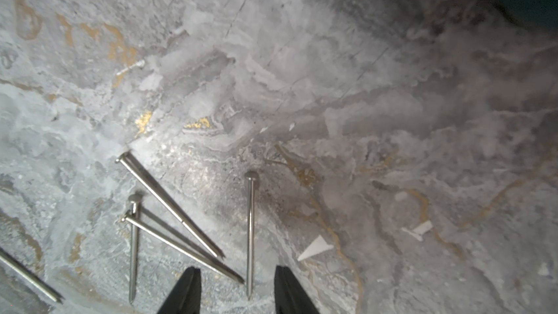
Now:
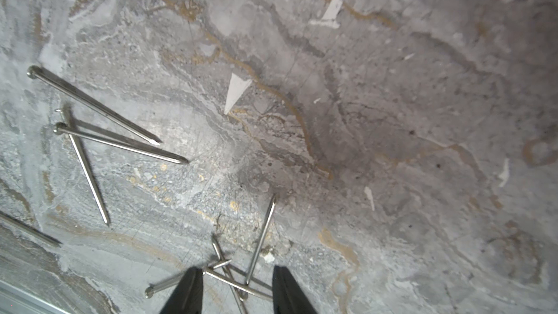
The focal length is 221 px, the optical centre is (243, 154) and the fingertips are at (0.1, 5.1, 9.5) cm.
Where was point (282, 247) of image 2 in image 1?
out of view
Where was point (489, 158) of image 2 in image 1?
out of view
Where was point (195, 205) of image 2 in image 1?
out of view
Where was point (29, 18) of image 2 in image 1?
[137, 109]
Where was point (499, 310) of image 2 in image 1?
out of view
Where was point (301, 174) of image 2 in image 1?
out of view
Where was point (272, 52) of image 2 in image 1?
[361, 235]
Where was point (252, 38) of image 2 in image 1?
[350, 219]
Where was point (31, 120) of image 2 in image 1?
[90, 188]
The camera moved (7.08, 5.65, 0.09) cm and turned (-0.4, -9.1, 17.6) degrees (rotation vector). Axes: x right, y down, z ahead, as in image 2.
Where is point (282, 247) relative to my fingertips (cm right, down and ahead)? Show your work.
Same point in image 1: out of view, so can't triangulate
Estimated depth ~ 13.1 cm
Right of the camera ~ 2.3 cm
Down from the camera ~ 5.2 cm
From the fingertips = (right, down, depth) - fingertips = (2.3, 5.2, 13.1) - (0.1, 5.1, 9.5) = (2.2, 0.1, 3.6) cm
Between the fingers? no
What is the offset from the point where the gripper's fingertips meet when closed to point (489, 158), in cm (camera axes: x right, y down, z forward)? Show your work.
Same point in image 1: out of view, so can't triangulate
Estimated depth ~ 9.7 cm
Right of the camera = (x - centre x) * depth / focal length = (489 - 243) * 9.7 / 221 = 10.8 cm
Down from the camera = (y - centre y) * depth / focal length = (158 - 154) * 9.7 / 221 = 0.2 cm
From the fingertips = (right, down, depth) - fingertips = (10.8, 0.2, 9.7) - (0.1, 5.1, 9.5) = (10.7, -4.9, 0.2) cm
Between the fingers? no
